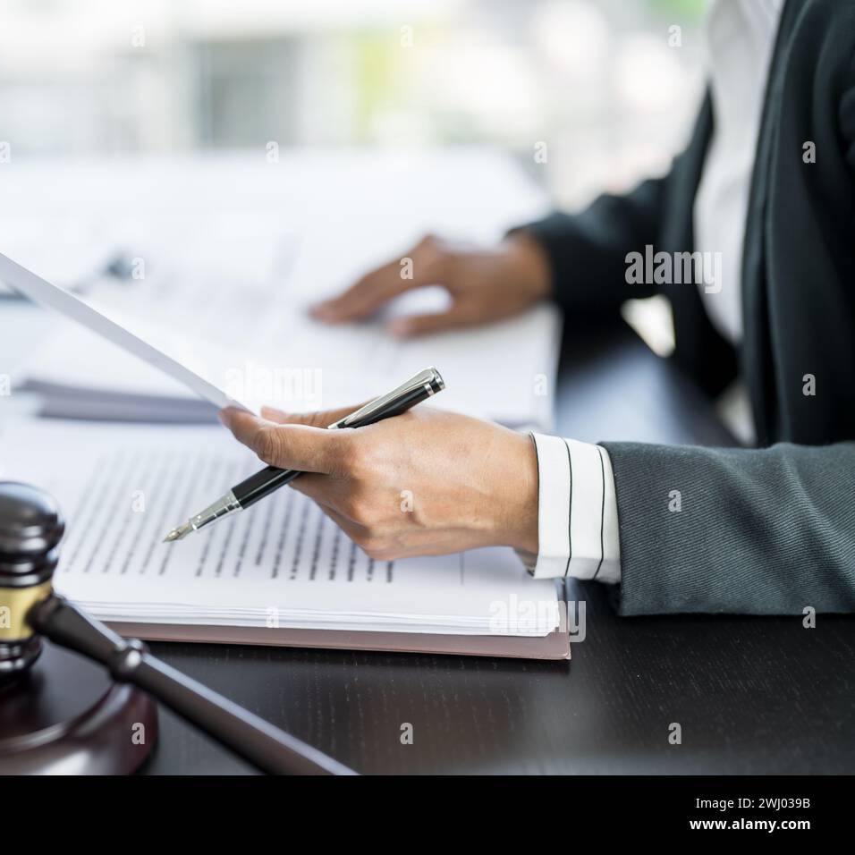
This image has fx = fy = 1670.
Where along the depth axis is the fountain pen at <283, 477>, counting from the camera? 0.693 meters
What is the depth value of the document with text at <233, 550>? 0.711 meters
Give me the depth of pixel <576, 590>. 0.709 meters
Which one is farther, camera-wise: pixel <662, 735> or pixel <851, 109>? pixel <851, 109>
